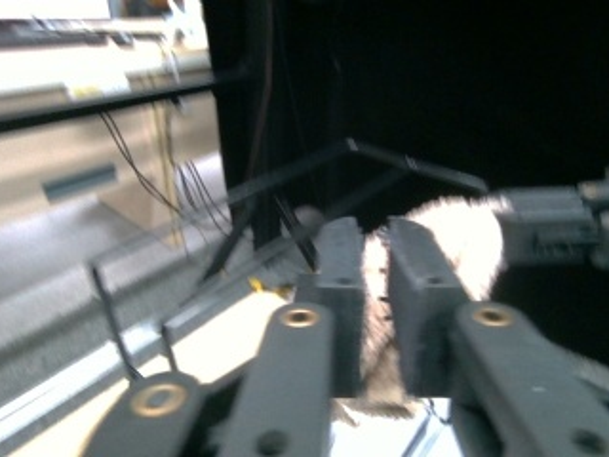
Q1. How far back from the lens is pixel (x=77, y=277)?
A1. 151.0 cm

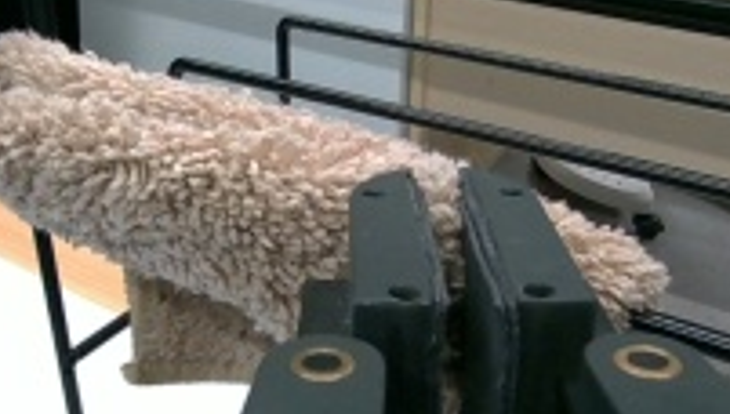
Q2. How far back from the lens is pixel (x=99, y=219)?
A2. 10.4 cm

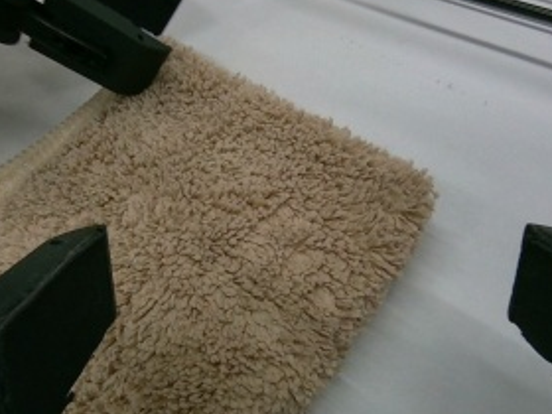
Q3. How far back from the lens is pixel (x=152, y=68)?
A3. 15.4 cm

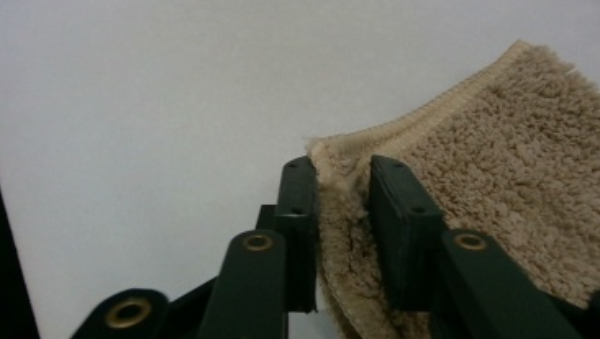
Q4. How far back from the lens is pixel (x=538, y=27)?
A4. 16.7 cm

